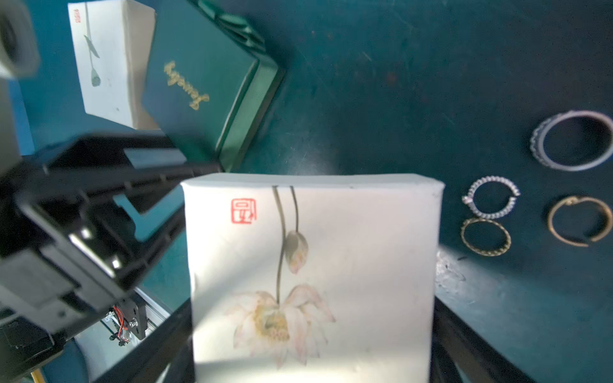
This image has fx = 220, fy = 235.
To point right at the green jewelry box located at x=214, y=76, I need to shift 6.0 centimeters to the left and 8.5 centimeters up.
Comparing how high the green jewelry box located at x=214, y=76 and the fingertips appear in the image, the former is higher.
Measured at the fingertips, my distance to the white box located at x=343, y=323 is 2.7 centimeters.
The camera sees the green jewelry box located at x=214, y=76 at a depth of 12.7 centimeters.
